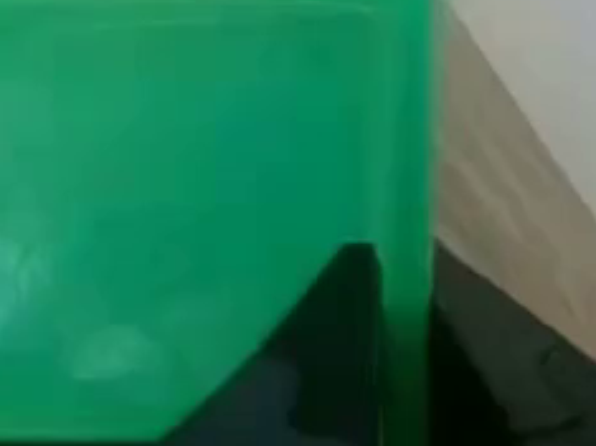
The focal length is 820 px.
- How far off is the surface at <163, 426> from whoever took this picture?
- 16.4 cm
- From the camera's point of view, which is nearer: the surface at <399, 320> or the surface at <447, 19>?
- the surface at <399, 320>
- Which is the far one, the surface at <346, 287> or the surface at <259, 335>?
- the surface at <259, 335>
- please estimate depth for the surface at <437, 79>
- 14.7 cm
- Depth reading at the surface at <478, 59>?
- 14.5 cm
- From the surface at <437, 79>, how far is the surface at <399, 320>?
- 6.9 cm
